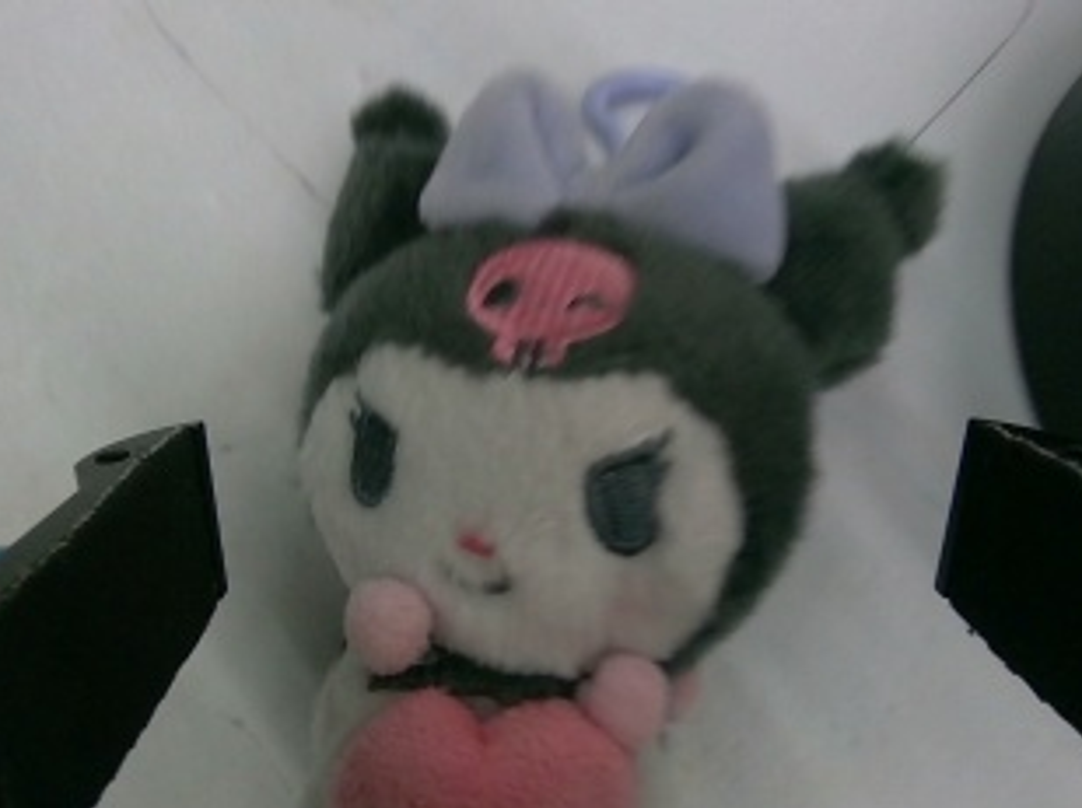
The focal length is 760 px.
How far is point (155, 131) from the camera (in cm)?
14.8
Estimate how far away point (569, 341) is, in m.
0.081
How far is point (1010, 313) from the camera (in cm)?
13.4
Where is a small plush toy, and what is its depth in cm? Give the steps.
Location: (604, 313)
Edges: (304, 432), (804, 499)
Size in the image = √((804 − 304)² + (499 − 432)²) = 504 px
True size ≈ 6.0 cm
Depth = focal length × true size / size in the image = 760 × 6.0 / 504 = 9.0 cm
